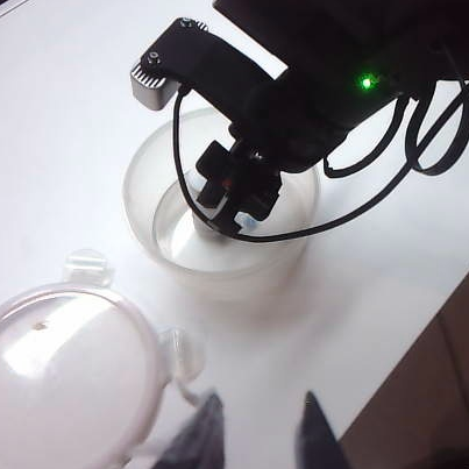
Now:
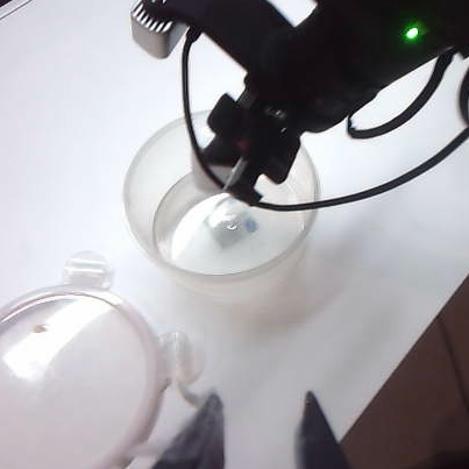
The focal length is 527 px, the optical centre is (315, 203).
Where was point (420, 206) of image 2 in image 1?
[419, 205]
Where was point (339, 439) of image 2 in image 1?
[338, 438]
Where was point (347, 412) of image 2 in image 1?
[346, 411]
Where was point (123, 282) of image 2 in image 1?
[123, 279]
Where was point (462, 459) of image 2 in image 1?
[461, 457]
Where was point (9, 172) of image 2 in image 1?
[9, 171]
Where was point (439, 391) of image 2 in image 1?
[438, 389]
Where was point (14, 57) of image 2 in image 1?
[14, 55]
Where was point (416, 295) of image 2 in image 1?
[415, 293]
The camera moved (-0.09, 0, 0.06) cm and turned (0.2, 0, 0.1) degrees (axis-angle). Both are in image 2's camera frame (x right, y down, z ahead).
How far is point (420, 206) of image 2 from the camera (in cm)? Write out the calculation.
In image 1: (419, 205)
Lens distortion: small
With the camera's turn undone = (419, 205) rotated by (-0.2, 0, -0.1) degrees = (419, 207)
Disparity in x = 419 - 420 = -1 px, too small to triangulate
Depth by eye ≈ 51.0 cm
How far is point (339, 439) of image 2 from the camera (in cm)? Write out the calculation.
In image 1: (338, 438)
Lens distortion: small
With the camera's turn undone = (338, 438) rotated by (-0.2, 0, -0.1) degrees = (338, 440)
Disparity in x = 338 - 339 = -1 px, too small to triangulate
Depth by eye ≈ 41.4 cm
